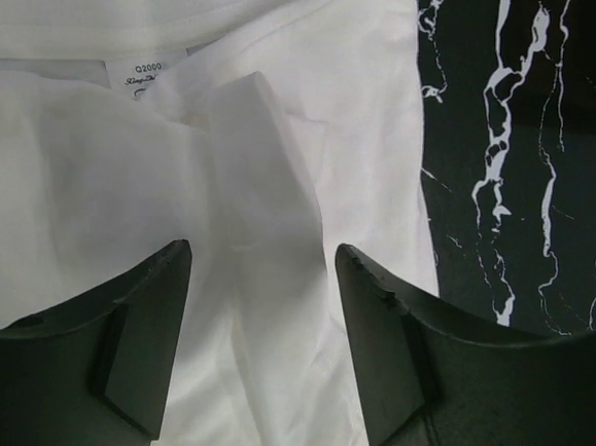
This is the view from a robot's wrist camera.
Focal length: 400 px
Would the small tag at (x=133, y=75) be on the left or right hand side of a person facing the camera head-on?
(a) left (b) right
b

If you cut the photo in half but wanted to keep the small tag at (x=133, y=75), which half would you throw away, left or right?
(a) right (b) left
a

